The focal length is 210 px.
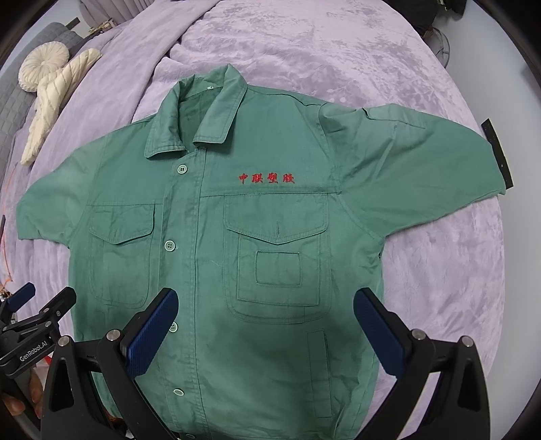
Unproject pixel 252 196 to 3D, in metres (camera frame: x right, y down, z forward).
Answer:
(-0.017, -0.043, 0.258)

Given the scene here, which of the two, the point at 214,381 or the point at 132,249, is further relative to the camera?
the point at 132,249

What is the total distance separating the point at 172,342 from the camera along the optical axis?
0.739ft

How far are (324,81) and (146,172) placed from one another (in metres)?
0.33

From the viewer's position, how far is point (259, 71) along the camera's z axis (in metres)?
0.29

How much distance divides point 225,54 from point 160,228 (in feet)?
1.26

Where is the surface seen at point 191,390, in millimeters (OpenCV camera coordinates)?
(-101, 215, 208)

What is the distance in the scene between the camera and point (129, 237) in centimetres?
26.2

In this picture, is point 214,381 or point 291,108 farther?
point 291,108

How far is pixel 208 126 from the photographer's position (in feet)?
0.83

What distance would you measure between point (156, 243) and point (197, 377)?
0.623ft

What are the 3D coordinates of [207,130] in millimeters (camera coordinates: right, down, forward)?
(-80, -137, 253)

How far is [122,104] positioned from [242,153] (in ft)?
1.07

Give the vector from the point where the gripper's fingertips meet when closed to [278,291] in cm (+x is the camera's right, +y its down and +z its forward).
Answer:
(1.3, 3.4, 10.9)

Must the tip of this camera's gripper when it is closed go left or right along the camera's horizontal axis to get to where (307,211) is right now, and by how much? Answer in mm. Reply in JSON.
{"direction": "right", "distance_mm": 49}

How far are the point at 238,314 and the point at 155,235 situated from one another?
0.16m

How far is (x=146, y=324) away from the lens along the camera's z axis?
0.07 metres

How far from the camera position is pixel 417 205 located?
227mm

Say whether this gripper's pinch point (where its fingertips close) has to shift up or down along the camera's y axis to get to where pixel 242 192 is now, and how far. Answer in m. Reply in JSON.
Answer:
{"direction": "up", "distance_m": 0.086}

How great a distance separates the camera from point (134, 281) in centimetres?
25.1

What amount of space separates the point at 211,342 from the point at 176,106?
346 mm

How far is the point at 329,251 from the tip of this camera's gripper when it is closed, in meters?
0.13

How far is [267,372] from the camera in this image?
21.4 centimetres

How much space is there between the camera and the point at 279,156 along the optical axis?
259 millimetres

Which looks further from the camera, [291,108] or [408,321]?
[291,108]
